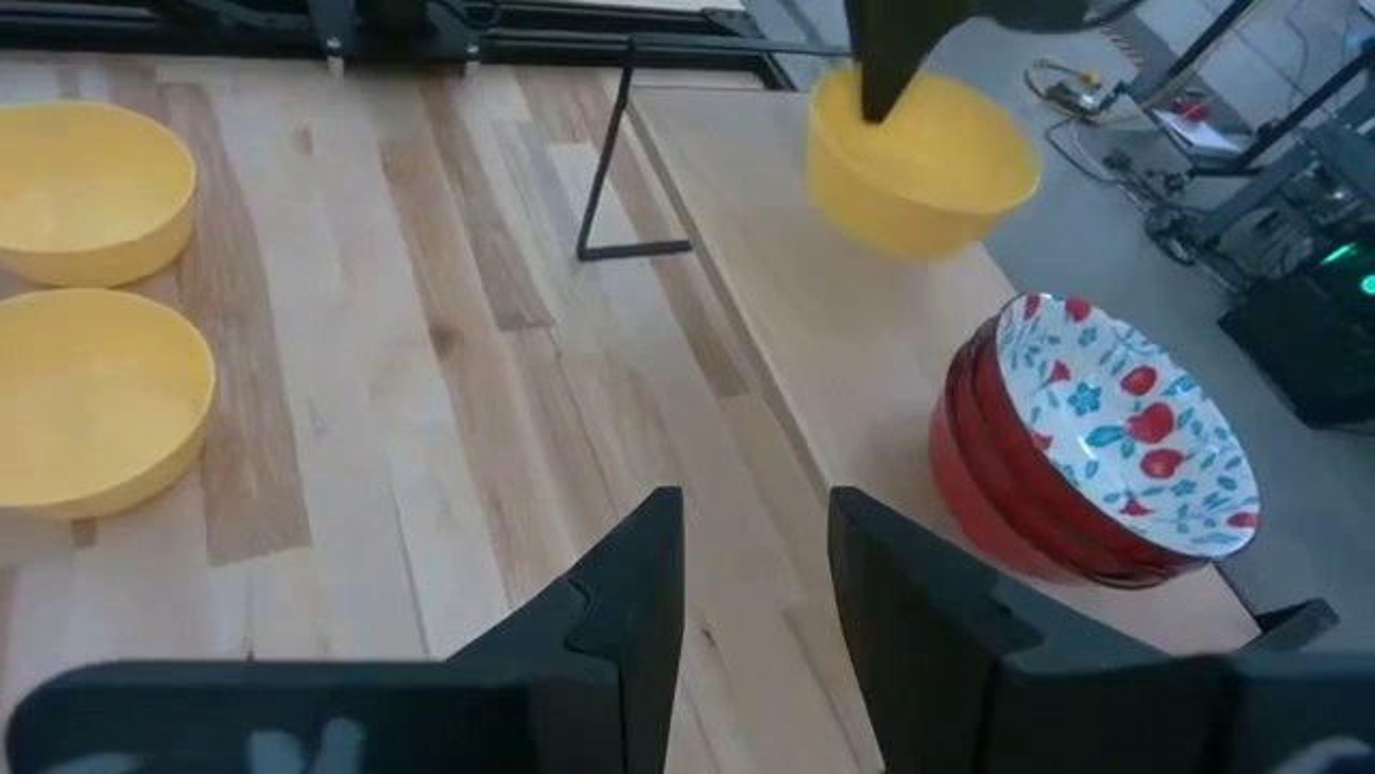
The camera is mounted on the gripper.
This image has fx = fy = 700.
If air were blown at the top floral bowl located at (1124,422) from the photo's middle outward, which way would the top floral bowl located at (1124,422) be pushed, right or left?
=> Right
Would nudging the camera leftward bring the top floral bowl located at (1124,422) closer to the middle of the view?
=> No
